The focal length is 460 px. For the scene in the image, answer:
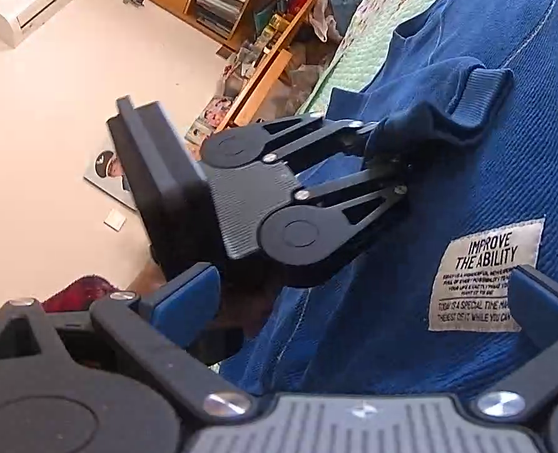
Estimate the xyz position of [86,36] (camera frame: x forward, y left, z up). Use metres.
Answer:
(2.466, 1.191, 1.061)

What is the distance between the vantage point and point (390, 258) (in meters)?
0.244

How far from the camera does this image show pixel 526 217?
164 millimetres

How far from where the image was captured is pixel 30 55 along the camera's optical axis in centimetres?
228.3

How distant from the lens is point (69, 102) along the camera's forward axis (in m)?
2.289

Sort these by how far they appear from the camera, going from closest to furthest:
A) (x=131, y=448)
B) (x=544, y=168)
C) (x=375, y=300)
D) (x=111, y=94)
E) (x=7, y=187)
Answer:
(x=131, y=448) < (x=544, y=168) < (x=375, y=300) < (x=7, y=187) < (x=111, y=94)

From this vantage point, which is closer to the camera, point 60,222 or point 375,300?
point 375,300

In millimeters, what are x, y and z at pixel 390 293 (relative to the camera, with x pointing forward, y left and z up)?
(229, -54, -34)

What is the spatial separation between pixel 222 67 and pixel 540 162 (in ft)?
9.241

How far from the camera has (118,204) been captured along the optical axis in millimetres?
2215

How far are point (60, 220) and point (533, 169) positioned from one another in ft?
7.331

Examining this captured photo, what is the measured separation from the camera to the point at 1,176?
6.637 feet

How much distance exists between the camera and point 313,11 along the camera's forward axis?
7.935 feet

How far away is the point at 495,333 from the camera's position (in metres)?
0.151

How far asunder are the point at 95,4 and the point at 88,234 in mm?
1498

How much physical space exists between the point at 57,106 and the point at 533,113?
251.2 cm

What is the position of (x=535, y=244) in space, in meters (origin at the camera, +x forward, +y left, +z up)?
(0.151, -0.091, -0.009)

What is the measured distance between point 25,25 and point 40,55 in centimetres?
21.6

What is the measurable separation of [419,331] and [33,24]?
2.855 meters

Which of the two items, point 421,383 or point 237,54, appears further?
point 237,54

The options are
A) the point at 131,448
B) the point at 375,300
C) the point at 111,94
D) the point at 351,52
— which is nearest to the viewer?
the point at 131,448

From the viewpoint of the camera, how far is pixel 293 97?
260.1 centimetres

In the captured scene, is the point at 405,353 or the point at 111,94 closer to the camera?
the point at 405,353
